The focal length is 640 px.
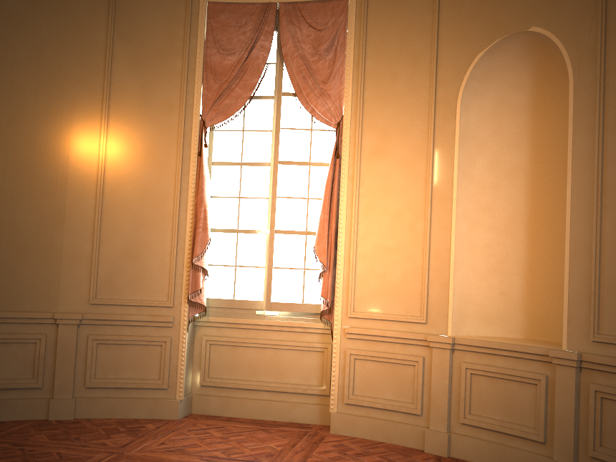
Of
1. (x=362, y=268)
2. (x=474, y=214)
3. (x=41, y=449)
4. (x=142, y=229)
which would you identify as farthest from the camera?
(x=142, y=229)

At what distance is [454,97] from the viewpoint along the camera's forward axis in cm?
493

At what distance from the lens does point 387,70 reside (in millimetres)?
5313

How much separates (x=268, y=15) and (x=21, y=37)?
209 centimetres

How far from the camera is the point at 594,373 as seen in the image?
152 inches

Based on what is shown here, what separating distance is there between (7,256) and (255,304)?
209 centimetres

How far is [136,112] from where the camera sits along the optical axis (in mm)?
5725

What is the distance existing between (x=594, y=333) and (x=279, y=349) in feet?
9.09

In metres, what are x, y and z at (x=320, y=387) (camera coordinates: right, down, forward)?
(0.11, 1.38, 5.56)

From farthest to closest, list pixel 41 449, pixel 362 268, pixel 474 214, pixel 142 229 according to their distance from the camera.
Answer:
pixel 142 229 > pixel 362 268 > pixel 474 214 > pixel 41 449

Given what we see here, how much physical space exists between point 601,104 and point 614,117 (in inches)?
5.2

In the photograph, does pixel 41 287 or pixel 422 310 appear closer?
pixel 422 310

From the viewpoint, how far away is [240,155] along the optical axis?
592 centimetres

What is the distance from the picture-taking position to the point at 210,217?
18.6 feet

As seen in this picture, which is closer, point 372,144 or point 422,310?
point 422,310

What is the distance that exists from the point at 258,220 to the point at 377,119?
4.67 feet

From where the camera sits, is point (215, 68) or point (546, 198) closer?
point (546, 198)

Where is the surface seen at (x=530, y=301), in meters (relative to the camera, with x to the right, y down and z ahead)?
(1.71, 0.54, 4.80)

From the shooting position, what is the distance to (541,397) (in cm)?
415

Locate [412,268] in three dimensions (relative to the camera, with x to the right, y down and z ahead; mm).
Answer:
(832, 303, 5028)

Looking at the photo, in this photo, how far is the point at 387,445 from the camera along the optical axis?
492cm

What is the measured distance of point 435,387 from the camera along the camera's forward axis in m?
4.76

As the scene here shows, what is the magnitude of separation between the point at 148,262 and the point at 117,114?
1.33 m
